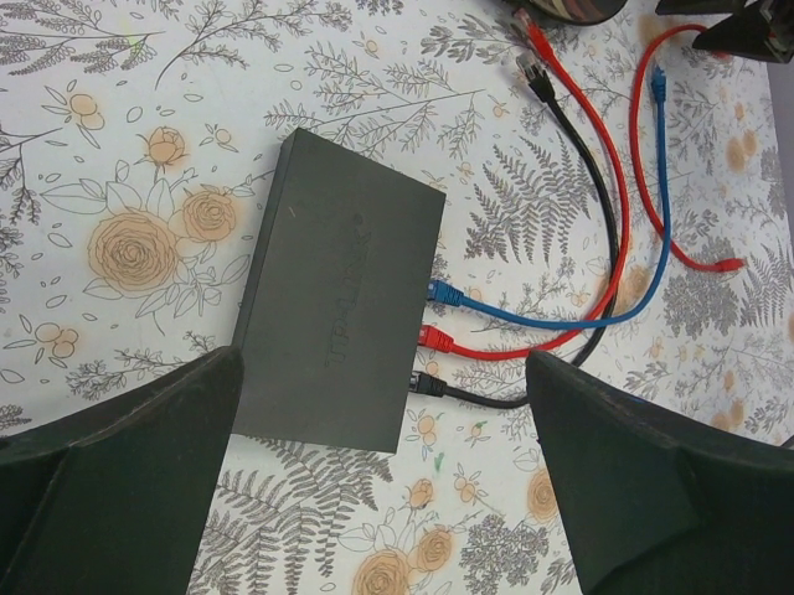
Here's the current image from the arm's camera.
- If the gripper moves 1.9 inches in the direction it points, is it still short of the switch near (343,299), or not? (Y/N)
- Y
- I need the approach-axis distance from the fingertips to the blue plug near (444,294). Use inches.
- About 4.7 inches.
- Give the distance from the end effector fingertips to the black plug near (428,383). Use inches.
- 6.1 inches from the fingertips.
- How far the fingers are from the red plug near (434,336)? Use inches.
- It's 6.1 inches.
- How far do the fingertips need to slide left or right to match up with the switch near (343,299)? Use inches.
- Maybe 0.9 inches to the left.
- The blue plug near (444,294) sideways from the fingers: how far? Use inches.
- Just about 1.4 inches to the right.
